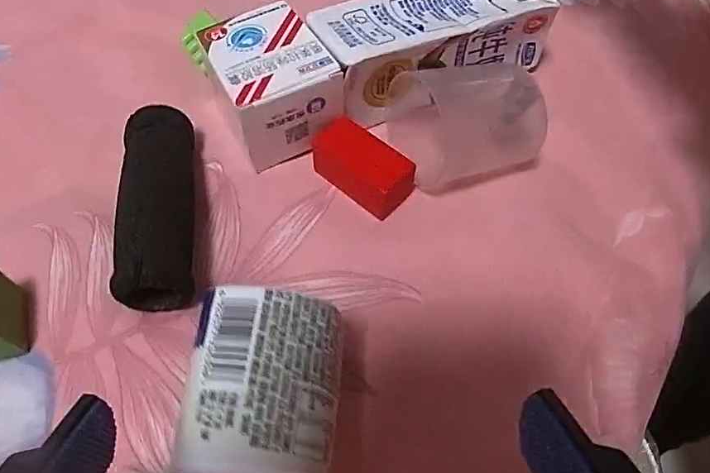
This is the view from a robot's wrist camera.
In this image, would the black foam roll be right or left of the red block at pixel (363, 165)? Left
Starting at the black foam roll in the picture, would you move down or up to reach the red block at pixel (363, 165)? Up
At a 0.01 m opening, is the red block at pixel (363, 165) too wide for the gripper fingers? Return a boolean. True
